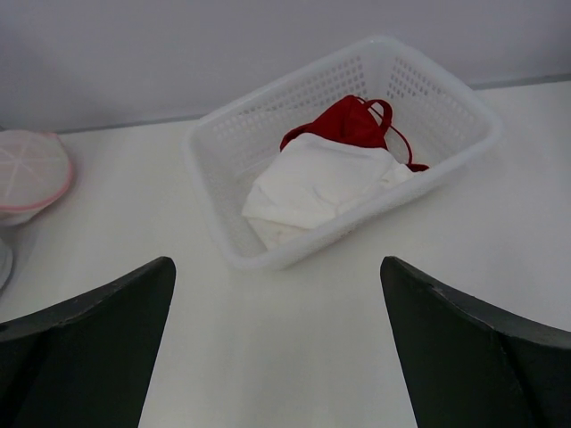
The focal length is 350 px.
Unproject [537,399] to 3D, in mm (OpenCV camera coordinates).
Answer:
(44, 32, 60)

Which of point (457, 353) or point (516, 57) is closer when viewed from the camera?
point (457, 353)

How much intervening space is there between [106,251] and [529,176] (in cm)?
62.1

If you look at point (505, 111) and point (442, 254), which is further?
point (505, 111)

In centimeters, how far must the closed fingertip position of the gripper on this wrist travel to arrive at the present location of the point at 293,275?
30.9

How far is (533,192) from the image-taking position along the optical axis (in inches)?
17.32

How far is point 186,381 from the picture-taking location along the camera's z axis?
0.412 m

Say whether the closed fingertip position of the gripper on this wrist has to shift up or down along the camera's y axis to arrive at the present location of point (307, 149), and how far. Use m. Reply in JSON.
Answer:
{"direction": "up", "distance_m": 0.111}

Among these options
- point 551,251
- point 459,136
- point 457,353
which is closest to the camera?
point 457,353

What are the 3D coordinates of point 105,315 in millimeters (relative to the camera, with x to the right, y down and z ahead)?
(-47, 26, 91)

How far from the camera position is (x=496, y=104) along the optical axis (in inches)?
20.92

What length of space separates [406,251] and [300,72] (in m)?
0.295

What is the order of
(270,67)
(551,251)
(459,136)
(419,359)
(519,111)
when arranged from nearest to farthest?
(419,359) < (551,251) < (459,136) < (519,111) < (270,67)

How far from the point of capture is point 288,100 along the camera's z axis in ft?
1.728

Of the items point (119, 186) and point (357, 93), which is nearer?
point (357, 93)

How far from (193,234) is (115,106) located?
372 millimetres

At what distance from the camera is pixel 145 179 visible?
2.035ft

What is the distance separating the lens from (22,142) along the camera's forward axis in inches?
24.03

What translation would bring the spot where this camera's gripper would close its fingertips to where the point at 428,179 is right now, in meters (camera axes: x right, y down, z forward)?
(0.154, -0.059, 0.216)

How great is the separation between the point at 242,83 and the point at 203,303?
1.283ft

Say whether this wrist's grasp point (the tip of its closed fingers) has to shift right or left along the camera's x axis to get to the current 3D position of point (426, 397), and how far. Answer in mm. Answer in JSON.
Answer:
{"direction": "right", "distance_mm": 47}

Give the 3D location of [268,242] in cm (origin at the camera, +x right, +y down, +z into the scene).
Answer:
(-2.2, 3.5, 46.7)

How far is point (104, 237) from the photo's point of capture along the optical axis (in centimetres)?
56.7

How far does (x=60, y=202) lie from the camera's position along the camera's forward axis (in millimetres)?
640

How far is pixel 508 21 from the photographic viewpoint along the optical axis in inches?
19.23

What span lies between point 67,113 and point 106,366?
2.674 feet

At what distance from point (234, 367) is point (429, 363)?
34.8 centimetres
